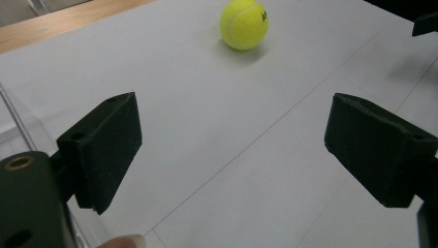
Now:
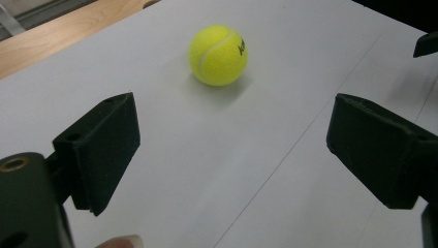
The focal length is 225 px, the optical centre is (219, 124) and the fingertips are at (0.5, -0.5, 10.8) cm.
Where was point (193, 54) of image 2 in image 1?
[225, 17]
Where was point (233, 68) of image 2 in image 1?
[257, 31]
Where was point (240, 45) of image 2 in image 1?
[263, 14]
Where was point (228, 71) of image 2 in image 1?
[252, 33]
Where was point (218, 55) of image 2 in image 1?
[245, 18]
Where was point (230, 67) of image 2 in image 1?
[254, 30]
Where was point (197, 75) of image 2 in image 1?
[225, 38]
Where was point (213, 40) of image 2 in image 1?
[242, 6]
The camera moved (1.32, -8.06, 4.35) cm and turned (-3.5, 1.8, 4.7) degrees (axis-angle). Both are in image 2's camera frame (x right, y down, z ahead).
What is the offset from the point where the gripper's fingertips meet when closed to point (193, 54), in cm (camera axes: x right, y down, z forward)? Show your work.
In image 1: (225, 17)
Lens distortion: small
Without the rotation = (225, 17) rotated by (3.5, -1.8, -4.7) degrees = (208, 0)
Parallax in y = 0 - 54 = -54 px
Pixels from centre = 0 - 124 = -124 px
Depth = (focal length × move down - pixels from centre × move ahead) / parallax = (225 × (-8.06) - (-124) × 4.35) / (-54) = (-1813.5 - (-539.4)) / (-54) = -1274.1 / (-54) = 23.6 cm
Right of the camera = (x - centre x) × depth / focal length = (193 - 219) × 23.6 / 225 = -2.7 cm
Down from the camera = (y - centre y) × depth / focal length = (54 - 124) × 23.6 / 225 = -7.3 cm
From the fingertips = (right, down, depth) - fingertips = (-2.7, -7.3, 23.6) - (0.5, -0.5, 10.8) = (-3.2, -6.8, 12.8) cm
Would closing now pinch that exact spot? no
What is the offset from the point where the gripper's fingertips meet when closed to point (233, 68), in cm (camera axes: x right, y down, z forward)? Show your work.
In image 1: (257, 31)
Lens distortion: small
Without the rotation = (257, 31) rotated by (3.5, -1.8, -4.7) degrees = (242, 12)
Parallax in y = 12 - 68 = -56 px
Pixels from centre = 12 - 124 = -112 px
Depth = (focal length × move down - pixels from centre × move ahead) / parallax = (225 × (-8.06) - (-112) × 4.35) / (-56) = (-1813.5 - (-487.2)) / (-56) = -1326.3 / (-56) = 23.7 cm
Right of the camera ≈ 1.6 cm
Down from the camera ≈ -5.8 cm
From the fingertips = (right, down, depth) - fingertips = (1.6, -5.8, 23.7) - (0.5, -0.5, 10.8) = (1.1, -5.3, 12.9) cm
Would closing now pinch that exact spot? no
